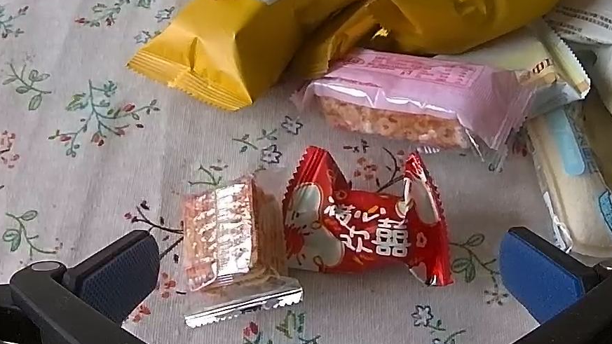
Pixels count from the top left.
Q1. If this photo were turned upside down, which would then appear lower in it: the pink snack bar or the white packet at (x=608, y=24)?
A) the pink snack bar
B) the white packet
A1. B

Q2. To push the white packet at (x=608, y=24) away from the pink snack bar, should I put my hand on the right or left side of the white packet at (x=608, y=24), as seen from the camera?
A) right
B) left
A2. B

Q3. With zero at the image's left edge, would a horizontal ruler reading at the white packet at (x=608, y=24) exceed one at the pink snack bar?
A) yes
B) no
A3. A

